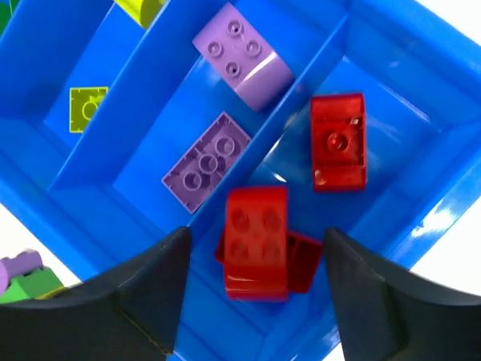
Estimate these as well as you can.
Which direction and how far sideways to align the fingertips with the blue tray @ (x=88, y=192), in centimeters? left by 11.6 cm
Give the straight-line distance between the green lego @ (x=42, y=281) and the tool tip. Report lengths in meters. ~0.213 m
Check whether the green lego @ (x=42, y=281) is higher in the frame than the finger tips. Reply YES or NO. NO
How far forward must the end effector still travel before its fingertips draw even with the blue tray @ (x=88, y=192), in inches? ~2.3 in
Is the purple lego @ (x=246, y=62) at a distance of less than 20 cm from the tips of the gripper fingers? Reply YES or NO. YES
